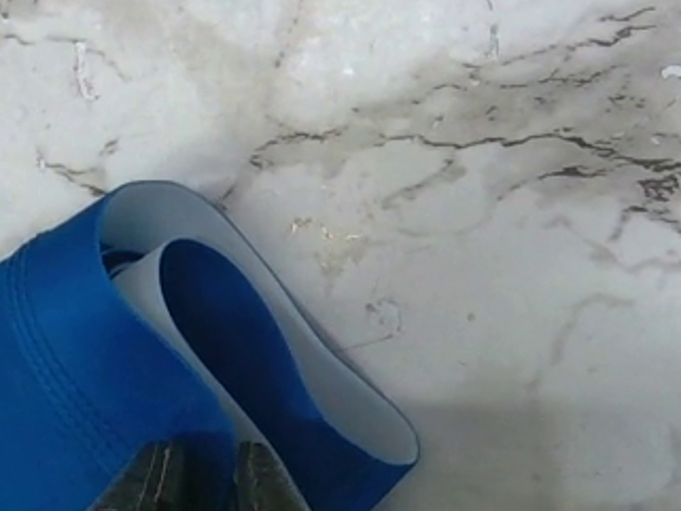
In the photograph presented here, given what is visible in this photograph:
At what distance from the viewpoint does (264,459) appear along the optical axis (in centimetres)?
12.9

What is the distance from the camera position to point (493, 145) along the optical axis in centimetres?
15.1

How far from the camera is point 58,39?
172mm

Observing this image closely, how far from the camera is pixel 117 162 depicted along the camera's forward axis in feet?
0.567

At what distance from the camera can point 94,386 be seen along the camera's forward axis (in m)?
0.142

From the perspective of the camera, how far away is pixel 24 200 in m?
0.181

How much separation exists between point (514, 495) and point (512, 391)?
0.021 meters

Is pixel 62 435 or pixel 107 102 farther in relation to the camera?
pixel 107 102

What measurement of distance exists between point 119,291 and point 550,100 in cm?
7.9

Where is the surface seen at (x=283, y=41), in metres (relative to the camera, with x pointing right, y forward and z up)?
(-0.011, 0.159, 0.039)

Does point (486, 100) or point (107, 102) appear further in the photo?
point (107, 102)

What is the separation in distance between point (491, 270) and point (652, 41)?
44 mm

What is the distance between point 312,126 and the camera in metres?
0.160

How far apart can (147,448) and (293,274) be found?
0.158 feet

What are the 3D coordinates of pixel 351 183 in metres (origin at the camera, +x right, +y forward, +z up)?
(0.002, 0.160, 0.013)

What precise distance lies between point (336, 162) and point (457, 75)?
2.6cm

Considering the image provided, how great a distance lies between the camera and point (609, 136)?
0.146 meters

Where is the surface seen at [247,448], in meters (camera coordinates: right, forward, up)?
(-0.015, 0.134, -0.032)

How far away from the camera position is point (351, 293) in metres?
0.163

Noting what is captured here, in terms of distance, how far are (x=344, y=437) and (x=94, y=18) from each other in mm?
97
